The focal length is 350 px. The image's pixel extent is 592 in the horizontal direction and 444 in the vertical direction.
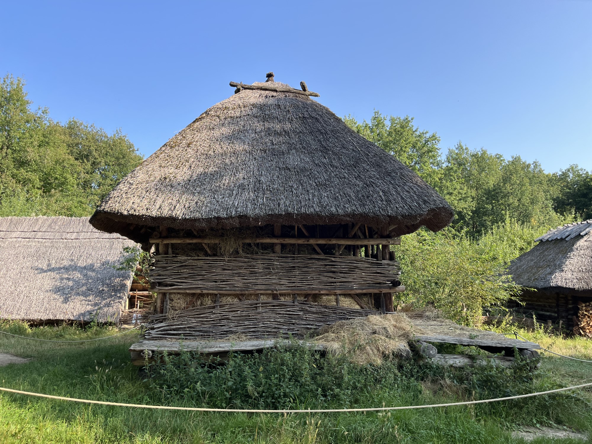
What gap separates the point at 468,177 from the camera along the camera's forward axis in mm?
28328

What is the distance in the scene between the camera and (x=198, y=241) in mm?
5844

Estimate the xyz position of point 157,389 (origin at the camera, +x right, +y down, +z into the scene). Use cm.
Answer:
(-172, 206, 437)

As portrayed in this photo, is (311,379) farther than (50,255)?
No

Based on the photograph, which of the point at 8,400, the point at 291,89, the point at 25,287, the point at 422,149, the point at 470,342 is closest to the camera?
the point at 8,400

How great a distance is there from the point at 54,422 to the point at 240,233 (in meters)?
3.36

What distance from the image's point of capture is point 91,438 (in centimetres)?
330

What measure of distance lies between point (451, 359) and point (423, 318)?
2.41 m

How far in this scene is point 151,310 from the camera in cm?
1045

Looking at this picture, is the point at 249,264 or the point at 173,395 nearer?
the point at 173,395

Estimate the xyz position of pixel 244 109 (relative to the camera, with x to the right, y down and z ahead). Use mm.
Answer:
(-1144, -2514, 7887)

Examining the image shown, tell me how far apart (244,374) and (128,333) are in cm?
717

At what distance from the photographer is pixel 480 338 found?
197 inches

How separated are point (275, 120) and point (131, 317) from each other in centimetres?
826

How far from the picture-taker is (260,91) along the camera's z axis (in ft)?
29.2

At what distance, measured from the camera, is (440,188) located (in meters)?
21.5

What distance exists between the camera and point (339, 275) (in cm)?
604

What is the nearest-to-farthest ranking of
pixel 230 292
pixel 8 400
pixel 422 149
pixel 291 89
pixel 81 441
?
pixel 81 441, pixel 8 400, pixel 230 292, pixel 291 89, pixel 422 149

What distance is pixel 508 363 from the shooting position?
4934 millimetres

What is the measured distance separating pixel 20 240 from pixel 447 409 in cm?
1434

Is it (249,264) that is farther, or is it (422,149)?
(422,149)

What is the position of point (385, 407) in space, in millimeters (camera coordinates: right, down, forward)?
(974, 2008, 3842)

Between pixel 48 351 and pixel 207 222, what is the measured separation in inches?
207
